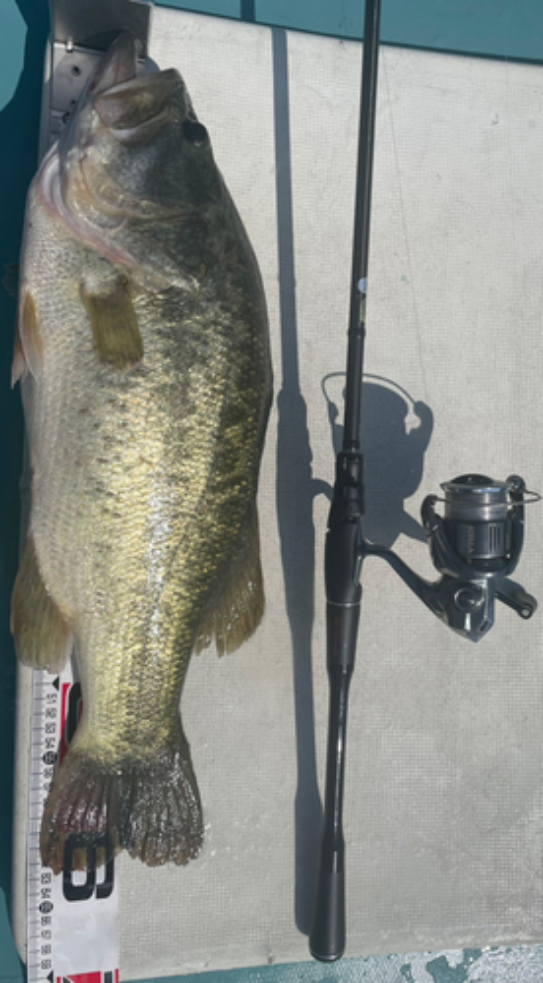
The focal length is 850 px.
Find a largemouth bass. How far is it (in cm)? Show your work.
Pixel: (136, 449)
Endpoints: (130, 42), (136, 856)
Apparent size = sqrt((136 - 130)^2 + (856 - 42)^2) = 814 px
Real size: about 61.0 cm
Depth = focal length * real size / apparent size = 850 * 61.0 / 814 = 63.7 cm
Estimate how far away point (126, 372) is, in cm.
61.1
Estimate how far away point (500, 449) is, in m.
0.848
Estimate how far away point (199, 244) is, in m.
0.637
